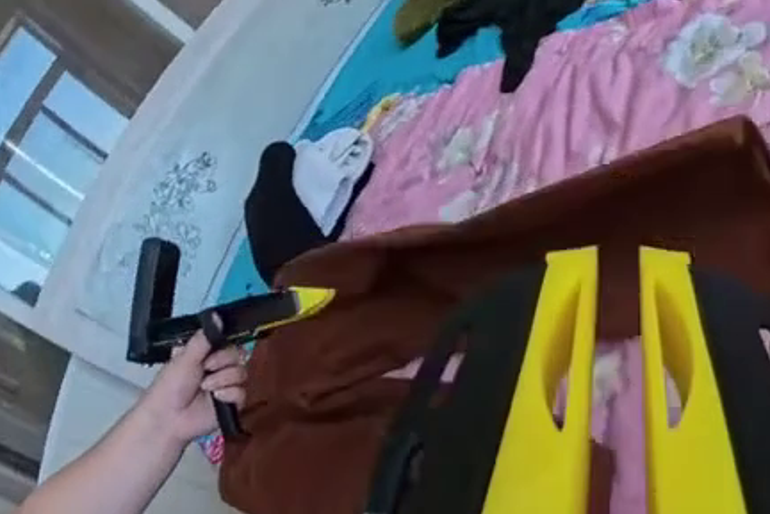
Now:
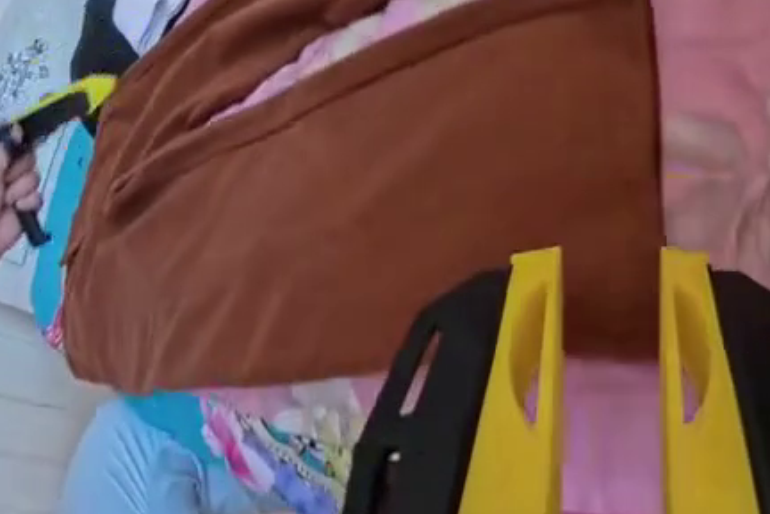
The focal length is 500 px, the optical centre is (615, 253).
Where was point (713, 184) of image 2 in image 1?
out of view
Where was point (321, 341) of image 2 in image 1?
out of view
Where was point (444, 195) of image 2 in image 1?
out of view
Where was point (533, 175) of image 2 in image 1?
out of view
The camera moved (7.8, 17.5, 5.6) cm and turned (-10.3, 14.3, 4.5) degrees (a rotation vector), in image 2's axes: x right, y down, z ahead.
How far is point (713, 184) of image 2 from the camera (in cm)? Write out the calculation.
Same point in image 1: out of view, so can't triangulate
Estimated depth ≈ 18.0 cm
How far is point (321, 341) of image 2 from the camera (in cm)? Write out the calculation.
Same point in image 1: out of view, so can't triangulate
Estimated depth ≈ 22.8 cm
